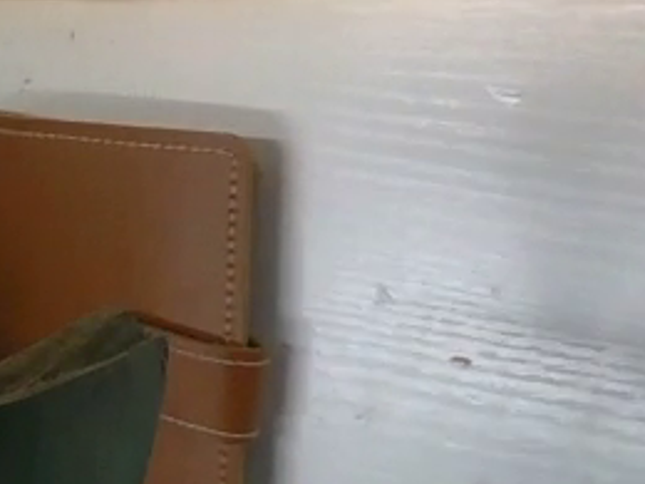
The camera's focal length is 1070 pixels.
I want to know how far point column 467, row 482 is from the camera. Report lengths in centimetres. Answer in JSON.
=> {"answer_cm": 22.8}
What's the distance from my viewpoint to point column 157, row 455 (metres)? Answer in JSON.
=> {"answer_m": 0.243}
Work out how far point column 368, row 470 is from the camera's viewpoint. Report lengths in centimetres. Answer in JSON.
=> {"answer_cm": 23.9}
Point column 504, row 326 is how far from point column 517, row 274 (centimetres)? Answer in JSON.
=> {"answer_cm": 1.1}
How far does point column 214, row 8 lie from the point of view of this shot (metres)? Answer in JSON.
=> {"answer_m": 0.240}
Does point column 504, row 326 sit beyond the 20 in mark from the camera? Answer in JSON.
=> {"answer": false}
